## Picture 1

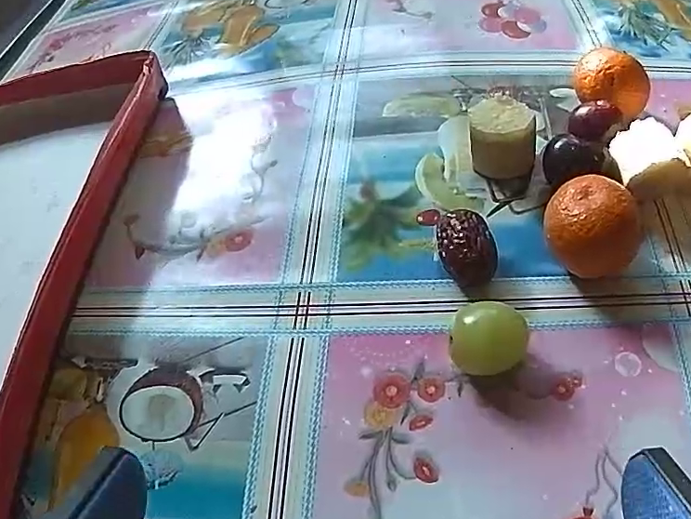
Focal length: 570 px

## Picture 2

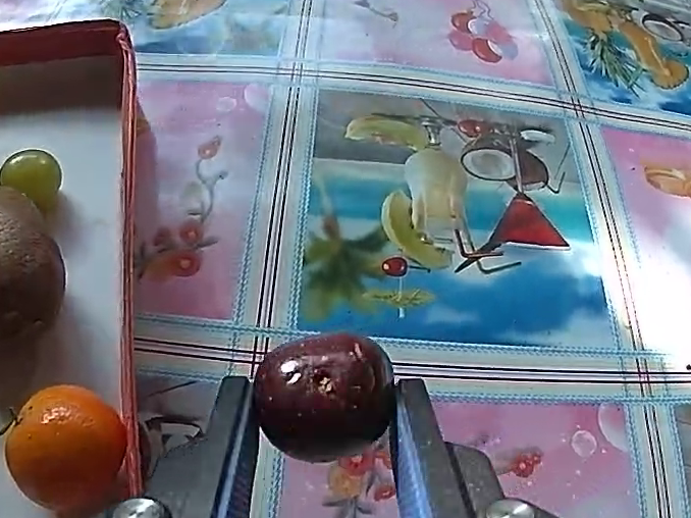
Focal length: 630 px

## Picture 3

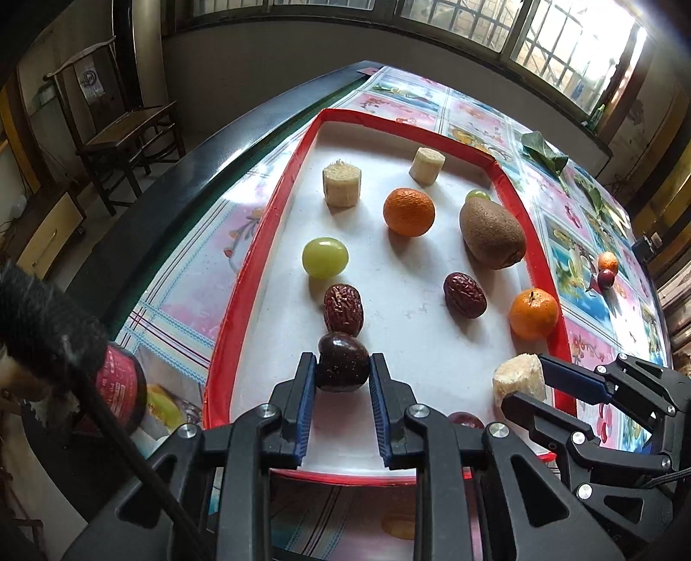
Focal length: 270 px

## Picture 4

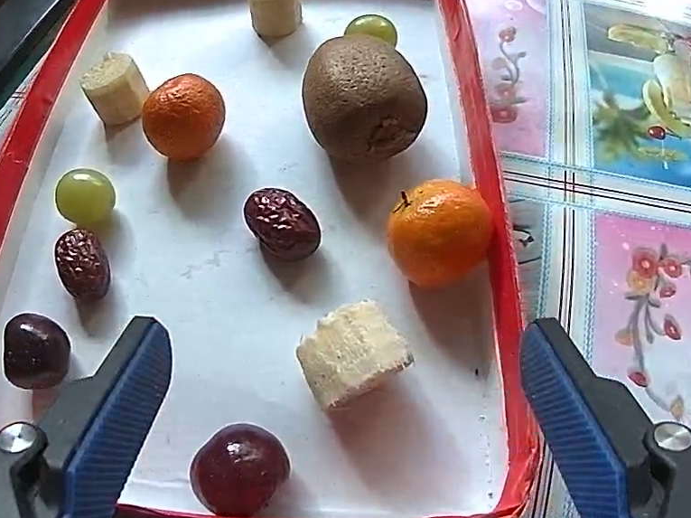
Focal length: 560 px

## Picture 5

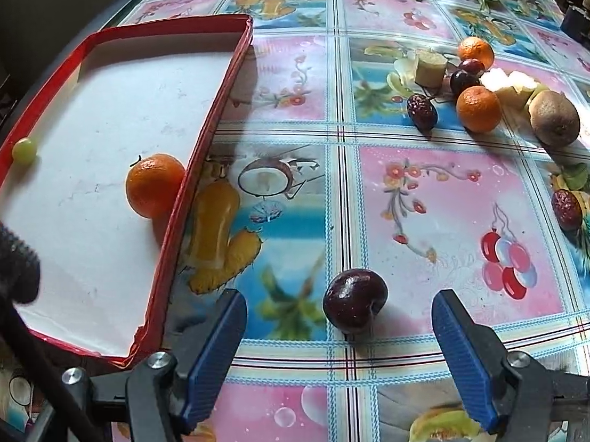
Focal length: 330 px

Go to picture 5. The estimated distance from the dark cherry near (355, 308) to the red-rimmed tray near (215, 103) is 146 mm.
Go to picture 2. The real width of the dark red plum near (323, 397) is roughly 26 mm.
